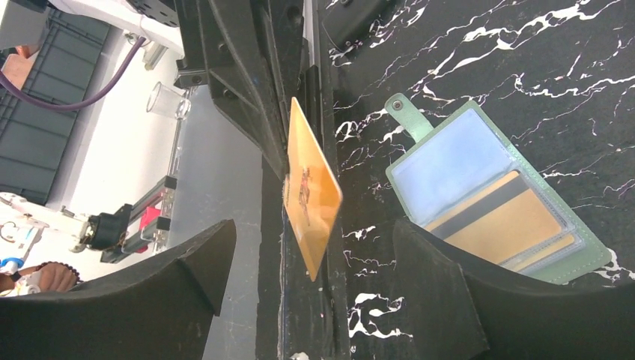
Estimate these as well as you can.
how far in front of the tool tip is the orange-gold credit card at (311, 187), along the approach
10 millimeters.
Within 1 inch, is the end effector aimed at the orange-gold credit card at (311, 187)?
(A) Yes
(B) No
(A) Yes
